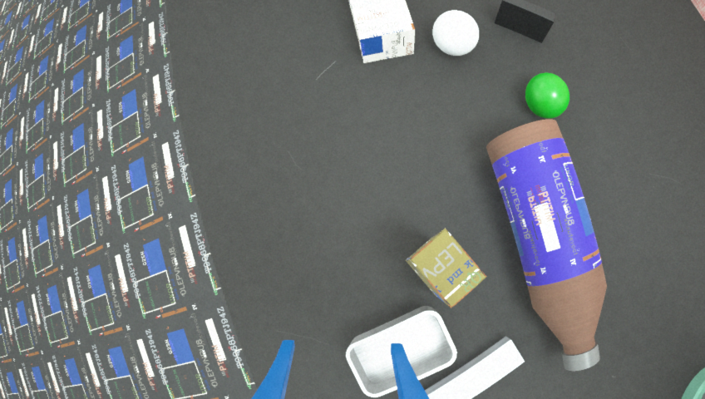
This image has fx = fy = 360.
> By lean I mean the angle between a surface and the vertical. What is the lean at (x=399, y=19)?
about 90 deg
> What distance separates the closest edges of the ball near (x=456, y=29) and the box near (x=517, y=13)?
about 3.3 cm
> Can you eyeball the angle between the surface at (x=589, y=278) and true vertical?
about 82 deg
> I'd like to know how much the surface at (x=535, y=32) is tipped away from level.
about 90 deg
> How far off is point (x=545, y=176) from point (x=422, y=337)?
about 15.3 cm
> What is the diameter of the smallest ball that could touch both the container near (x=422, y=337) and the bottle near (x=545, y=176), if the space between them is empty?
about 6.6 cm
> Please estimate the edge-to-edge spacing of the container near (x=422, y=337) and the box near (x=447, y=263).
about 1.0 cm
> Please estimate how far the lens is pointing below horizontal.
about 78 deg
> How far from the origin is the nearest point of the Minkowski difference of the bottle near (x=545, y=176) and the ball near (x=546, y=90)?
about 1.5 cm
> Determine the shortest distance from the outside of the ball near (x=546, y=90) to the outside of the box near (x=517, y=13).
about 5.1 cm
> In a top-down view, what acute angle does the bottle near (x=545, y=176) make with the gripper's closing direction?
about 74 deg
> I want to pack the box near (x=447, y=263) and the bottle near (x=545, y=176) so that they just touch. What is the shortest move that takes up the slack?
about 4.4 cm
